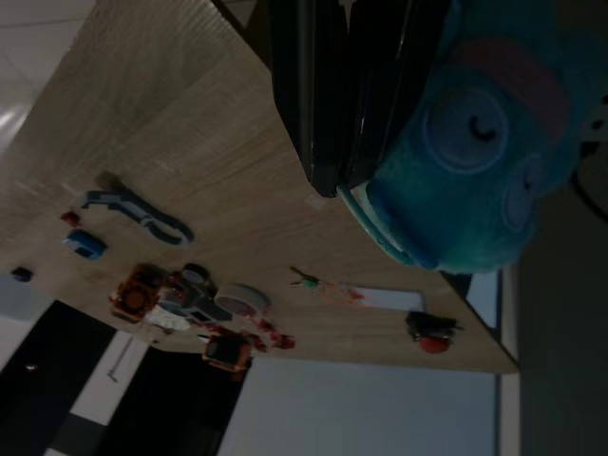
Q1. Work out which of the plush at pixel (474, 142) and pixel (294, 323) is closer to the camera.
A1. the plush at pixel (474, 142)

Q2. Who is nearer to the camera, pixel (415, 157) or pixel (409, 286)?
A2. pixel (415, 157)

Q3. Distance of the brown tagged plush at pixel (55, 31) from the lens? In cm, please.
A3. There isn't a brown tagged plush in this view.

